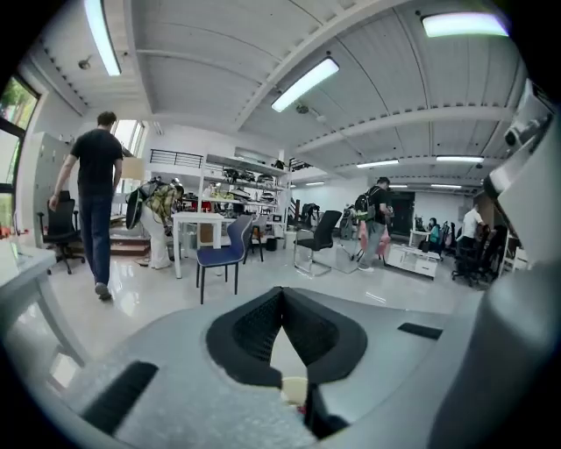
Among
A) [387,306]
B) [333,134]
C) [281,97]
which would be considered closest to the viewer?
[387,306]

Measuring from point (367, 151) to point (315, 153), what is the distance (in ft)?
5.40

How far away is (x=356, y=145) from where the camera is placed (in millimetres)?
3074

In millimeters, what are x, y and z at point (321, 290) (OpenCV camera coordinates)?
(490, 856, 1501)

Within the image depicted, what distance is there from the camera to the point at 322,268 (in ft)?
7.08

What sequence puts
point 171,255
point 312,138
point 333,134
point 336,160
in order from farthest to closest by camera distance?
point 336,160
point 312,138
point 333,134
point 171,255

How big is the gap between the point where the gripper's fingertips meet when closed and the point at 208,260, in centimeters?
118.8

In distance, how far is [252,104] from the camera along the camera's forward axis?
1.87 metres

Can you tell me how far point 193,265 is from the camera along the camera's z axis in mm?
1729

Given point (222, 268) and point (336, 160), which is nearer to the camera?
point (222, 268)

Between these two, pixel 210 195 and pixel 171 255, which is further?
pixel 210 195

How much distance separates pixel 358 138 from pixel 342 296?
3485mm

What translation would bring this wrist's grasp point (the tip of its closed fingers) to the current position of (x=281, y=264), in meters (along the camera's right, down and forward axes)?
(-0.004, 0.694, 2.145)

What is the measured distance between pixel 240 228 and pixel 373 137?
3.59 meters

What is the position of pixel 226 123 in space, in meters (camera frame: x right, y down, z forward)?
(-1.289, -2.313, 2.572)

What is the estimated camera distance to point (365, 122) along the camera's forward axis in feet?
6.91

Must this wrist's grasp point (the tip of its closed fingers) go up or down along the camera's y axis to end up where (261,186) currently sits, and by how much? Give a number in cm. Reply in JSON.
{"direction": "up", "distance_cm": 83.4}

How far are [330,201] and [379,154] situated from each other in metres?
2.98

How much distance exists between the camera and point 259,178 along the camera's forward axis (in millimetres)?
2965

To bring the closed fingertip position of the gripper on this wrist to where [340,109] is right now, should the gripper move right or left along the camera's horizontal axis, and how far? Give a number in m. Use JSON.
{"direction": "right", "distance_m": 1.110}

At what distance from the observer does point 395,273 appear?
195.8 cm

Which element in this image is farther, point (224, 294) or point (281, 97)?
point (281, 97)

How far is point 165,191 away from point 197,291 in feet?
4.37

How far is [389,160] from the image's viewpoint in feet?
9.01

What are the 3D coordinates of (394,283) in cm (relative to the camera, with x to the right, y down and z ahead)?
(174.6, 96.7, 159.0)

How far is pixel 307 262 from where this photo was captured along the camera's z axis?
241.0 centimetres

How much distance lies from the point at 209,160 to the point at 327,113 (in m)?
2.60
